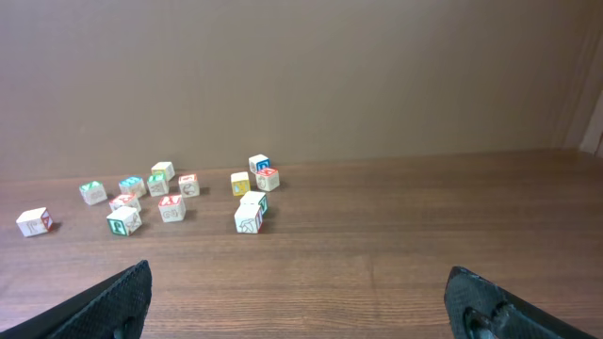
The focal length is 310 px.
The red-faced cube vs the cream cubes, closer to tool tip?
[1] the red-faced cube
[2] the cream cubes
2
